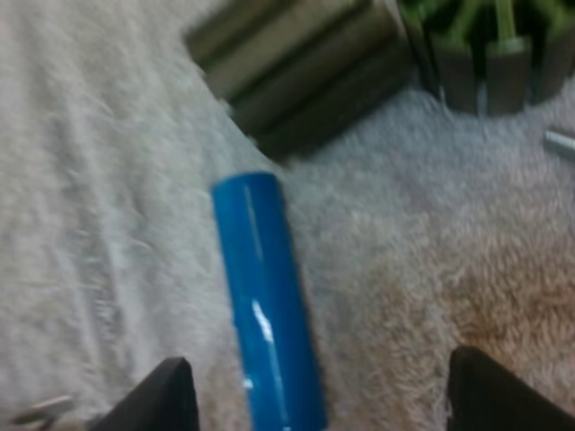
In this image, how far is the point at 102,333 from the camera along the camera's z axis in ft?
0.524

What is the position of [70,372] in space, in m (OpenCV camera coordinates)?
(-0.067, 0.043, 0.161)

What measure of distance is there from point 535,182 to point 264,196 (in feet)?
0.211

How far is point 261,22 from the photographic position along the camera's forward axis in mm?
119

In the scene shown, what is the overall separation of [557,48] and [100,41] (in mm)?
138

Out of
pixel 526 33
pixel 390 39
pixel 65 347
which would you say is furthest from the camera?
pixel 65 347

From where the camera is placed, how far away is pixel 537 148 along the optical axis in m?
0.129

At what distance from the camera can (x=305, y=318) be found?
13.5 centimetres

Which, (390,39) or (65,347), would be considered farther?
(65,347)

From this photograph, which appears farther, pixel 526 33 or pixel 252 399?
pixel 252 399

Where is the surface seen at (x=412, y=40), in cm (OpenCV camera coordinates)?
(2.4, -3.9, 11.5)

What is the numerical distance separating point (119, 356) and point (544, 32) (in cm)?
13.2

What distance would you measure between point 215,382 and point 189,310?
2.1cm

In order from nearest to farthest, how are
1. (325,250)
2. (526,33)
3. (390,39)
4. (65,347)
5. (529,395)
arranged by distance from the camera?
(529,395) → (526,33) → (390,39) → (325,250) → (65,347)

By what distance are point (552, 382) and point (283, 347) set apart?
60mm

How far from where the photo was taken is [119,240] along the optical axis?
163 mm

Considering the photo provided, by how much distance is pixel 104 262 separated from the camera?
16.4 cm

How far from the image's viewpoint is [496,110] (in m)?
0.126

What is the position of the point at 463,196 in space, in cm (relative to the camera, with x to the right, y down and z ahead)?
(4.0, -0.7, 13.3)

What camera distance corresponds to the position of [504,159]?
131 millimetres

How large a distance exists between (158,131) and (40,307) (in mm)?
65

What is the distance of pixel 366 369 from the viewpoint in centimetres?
13.4

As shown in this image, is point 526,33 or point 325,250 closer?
point 526,33
